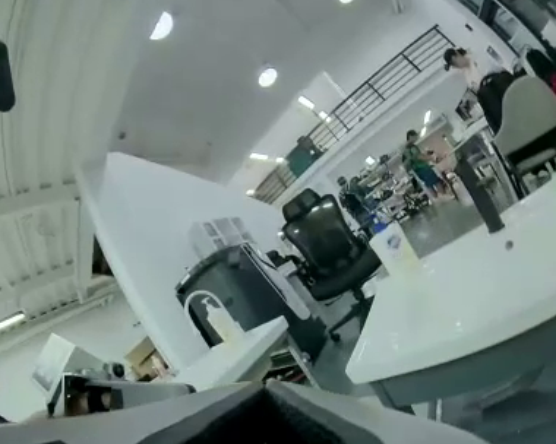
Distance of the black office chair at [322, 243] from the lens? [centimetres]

176.0 cm

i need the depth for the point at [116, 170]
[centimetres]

284.9 cm

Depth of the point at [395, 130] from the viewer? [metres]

5.413 m

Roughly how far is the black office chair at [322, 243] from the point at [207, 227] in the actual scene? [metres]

1.898 m

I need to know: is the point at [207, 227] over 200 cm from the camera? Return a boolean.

True

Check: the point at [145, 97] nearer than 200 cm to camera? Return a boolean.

False

